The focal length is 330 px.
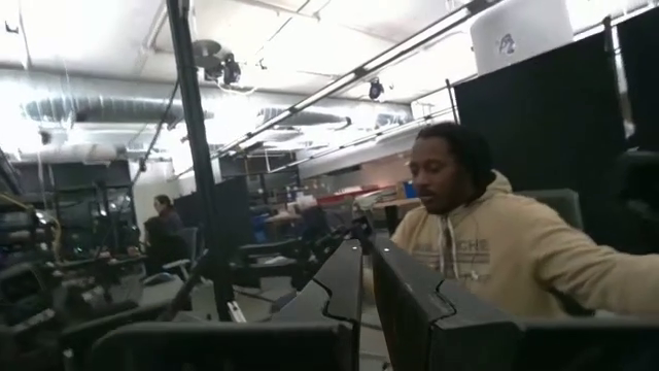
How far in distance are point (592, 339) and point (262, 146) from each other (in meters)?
5.189

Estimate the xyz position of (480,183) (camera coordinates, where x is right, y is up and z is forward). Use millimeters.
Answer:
(327, 12, 734)

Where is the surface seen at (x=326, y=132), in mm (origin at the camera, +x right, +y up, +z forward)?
(-78, 861, 5068)

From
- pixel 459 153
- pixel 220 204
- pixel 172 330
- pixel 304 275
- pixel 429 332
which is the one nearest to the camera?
pixel 172 330

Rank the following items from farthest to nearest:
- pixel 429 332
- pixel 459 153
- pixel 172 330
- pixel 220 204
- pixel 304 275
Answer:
1. pixel 304 275
2. pixel 220 204
3. pixel 459 153
4. pixel 429 332
5. pixel 172 330

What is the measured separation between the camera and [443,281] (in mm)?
72

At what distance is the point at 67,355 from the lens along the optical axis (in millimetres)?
941

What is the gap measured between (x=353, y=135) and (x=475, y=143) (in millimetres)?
4412

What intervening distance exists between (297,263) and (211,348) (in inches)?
36.21

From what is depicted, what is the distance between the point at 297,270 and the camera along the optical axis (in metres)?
0.933

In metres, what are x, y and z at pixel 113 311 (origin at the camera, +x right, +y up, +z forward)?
(-0.681, -0.381, 1.029)

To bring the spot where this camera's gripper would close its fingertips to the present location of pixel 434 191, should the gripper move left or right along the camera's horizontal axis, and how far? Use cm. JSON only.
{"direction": "right", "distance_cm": 21.5}

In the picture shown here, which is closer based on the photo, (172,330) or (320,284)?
(172,330)

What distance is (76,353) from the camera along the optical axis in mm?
953

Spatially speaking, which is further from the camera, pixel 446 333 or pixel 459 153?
pixel 459 153

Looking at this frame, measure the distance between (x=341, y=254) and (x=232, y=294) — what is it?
0.773 meters

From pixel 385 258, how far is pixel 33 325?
0.618m

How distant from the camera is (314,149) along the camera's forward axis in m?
5.104

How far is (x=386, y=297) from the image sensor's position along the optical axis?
0.086m

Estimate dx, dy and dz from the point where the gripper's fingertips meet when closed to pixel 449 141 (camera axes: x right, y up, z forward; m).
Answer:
(0.247, 0.123, 0.620)

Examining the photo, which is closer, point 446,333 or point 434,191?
point 446,333

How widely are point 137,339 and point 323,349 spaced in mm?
19

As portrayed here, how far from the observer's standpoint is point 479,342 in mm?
43

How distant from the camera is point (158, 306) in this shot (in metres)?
1.068

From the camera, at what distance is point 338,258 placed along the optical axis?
3.46 inches

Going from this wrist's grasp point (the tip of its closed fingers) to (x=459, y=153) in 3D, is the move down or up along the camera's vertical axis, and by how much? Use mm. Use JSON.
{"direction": "up", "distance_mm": 98}

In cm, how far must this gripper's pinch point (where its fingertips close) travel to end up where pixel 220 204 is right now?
77.0
